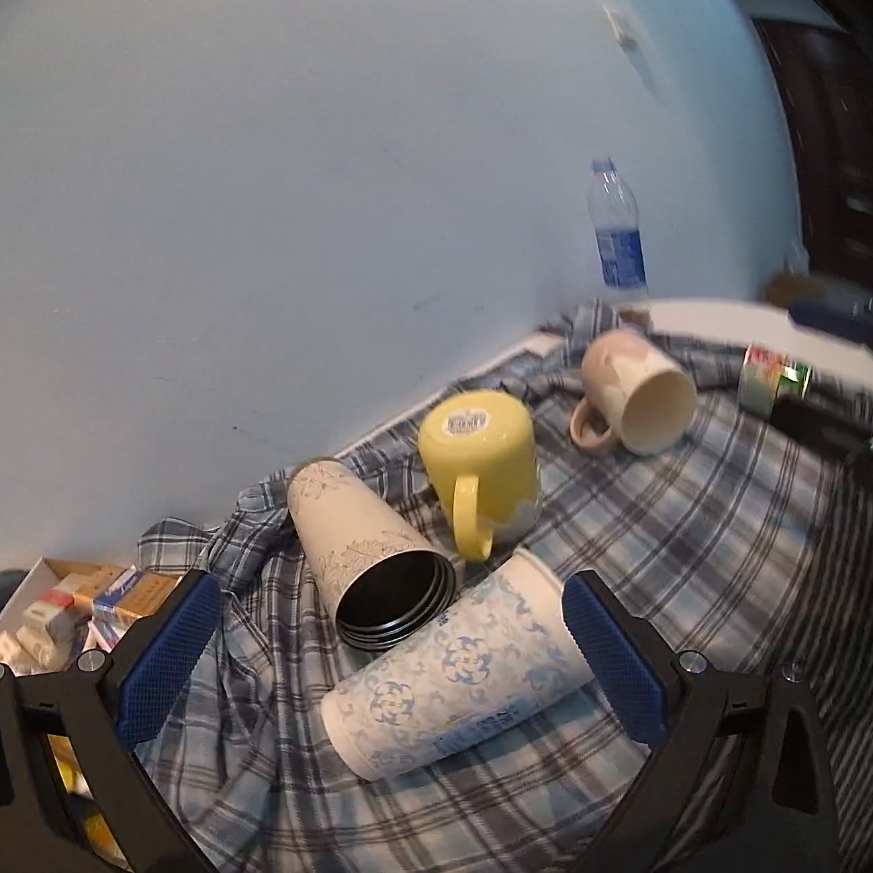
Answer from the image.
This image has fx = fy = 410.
Operator: How far is the yellow mug at (477, 440) away from the blue-patterned paper cup at (499, 656)? Measure in cm.
Robot: Measured in 3D, the distance from the yellow mug at (477, 440) to the blue-patterned paper cup at (499, 656) is 14.3 centimeters.
Operator: How wide is the yellow mug at (477, 440), for grasping purposes? Measure in cm.
Robot: The true width of the yellow mug at (477, 440) is 7.4 centimeters.
Operator: Looking at this picture, how long is the yellow mug at (477, 440)? Measure in cm.
Robot: The actual length of the yellow mug at (477, 440) is close to 11.5 centimeters.
Operator: Do you think the yellow mug at (477, 440) or the blue-patterned paper cup at (499, 656) is closer to the camera?
Robot: The yellow mug at (477, 440) and the blue-patterned paper cup at (499, 656) differ in depth, and the closer of them is the blue-patterned paper cup.
Operator: The plaid cloth at (722, 538) — depth? Measure in cm.
Robot: The picture puts the plaid cloth at (722, 538) at a depth of 22.4 centimeters.
